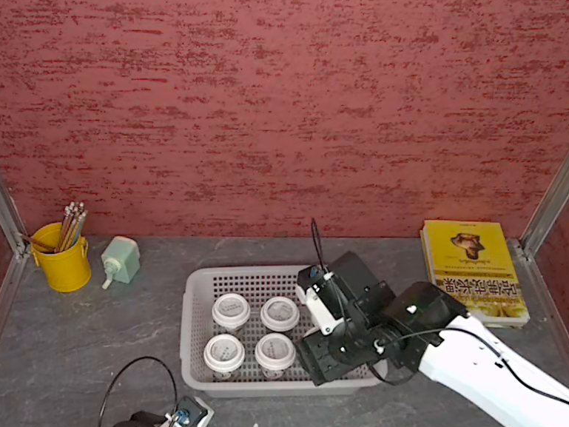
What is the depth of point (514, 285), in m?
1.109
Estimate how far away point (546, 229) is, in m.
1.216
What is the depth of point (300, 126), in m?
1.038
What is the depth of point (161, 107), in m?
1.005
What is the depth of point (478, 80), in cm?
96.6
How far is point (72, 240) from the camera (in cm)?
106.5
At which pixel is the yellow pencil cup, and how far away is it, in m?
(66, 269), 1.101 m
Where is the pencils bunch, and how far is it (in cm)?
(73, 218), 104.2 cm
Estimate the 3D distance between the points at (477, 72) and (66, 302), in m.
0.904
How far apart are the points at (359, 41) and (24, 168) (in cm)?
71.1
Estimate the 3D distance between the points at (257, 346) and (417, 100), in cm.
54.2
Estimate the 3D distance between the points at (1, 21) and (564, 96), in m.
1.004
